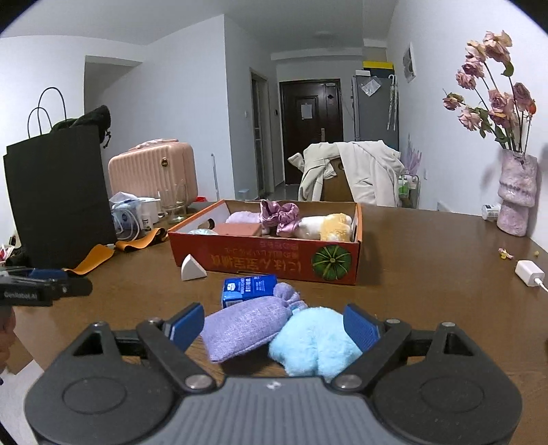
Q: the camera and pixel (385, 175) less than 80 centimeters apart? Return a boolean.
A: false
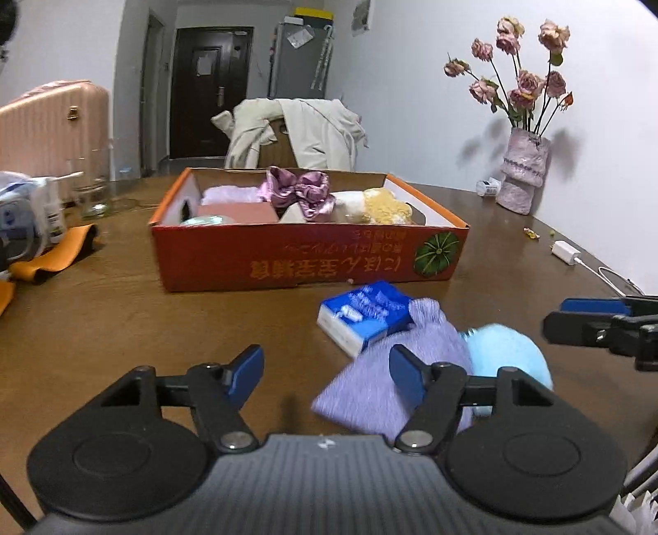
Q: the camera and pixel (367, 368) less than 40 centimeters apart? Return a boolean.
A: true
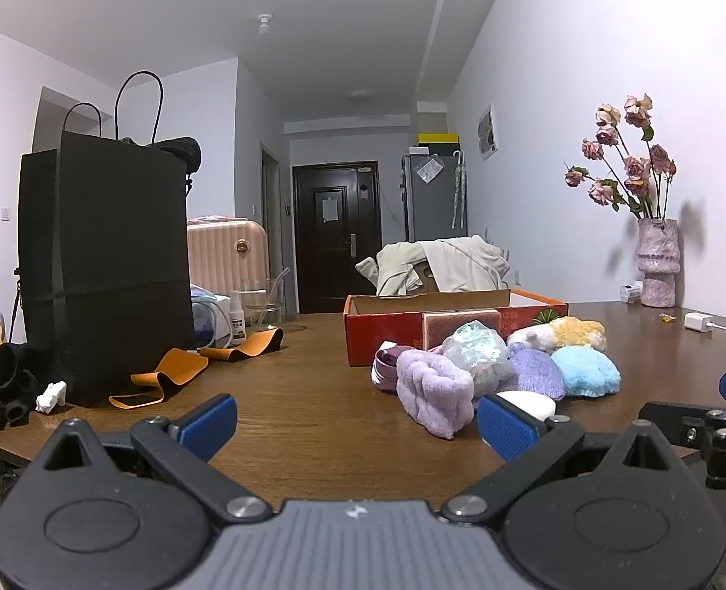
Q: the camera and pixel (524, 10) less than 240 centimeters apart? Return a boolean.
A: true
